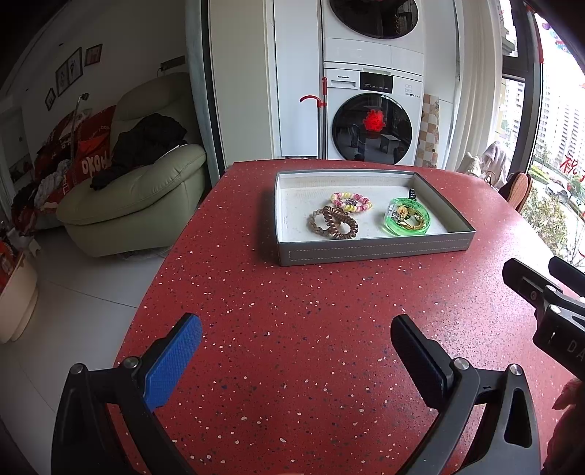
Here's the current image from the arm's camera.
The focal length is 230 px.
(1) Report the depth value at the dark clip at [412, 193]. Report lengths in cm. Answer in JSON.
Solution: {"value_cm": 33.8}
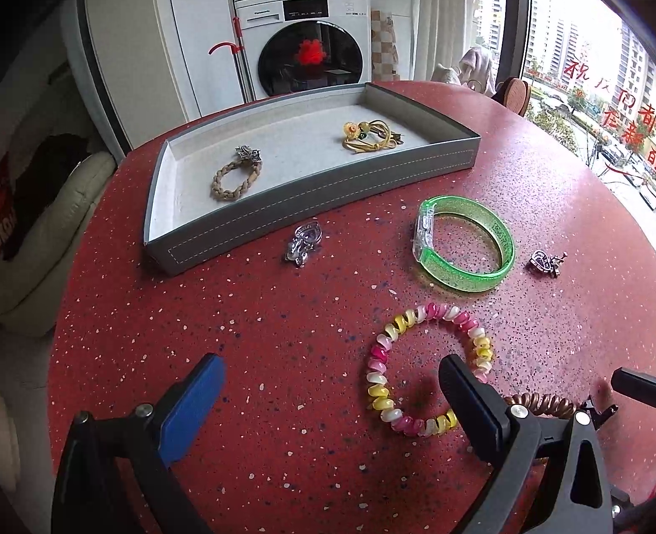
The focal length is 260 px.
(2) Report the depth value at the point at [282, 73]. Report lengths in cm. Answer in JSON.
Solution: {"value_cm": 94.5}
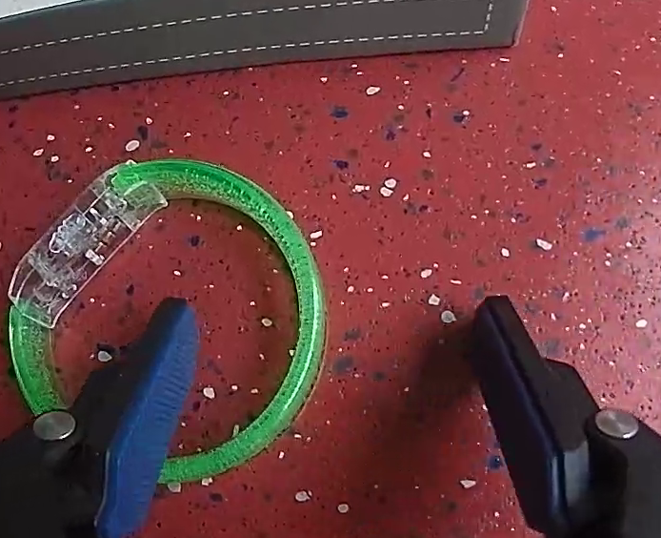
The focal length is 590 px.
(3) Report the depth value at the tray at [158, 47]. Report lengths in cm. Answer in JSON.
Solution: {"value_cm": 14.5}
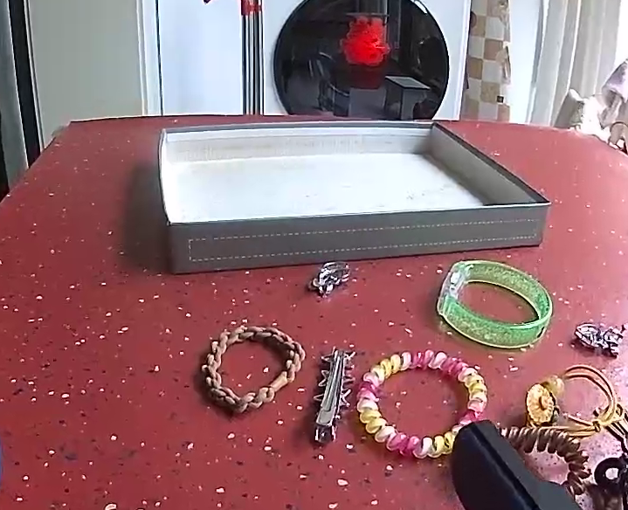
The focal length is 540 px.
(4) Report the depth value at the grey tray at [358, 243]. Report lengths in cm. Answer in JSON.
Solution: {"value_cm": 36.6}
